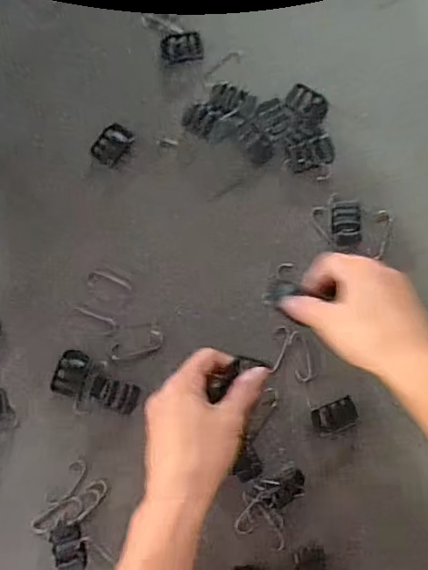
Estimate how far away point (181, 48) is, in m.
0.479
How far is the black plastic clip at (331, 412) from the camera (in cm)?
44.7
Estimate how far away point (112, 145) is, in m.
0.464
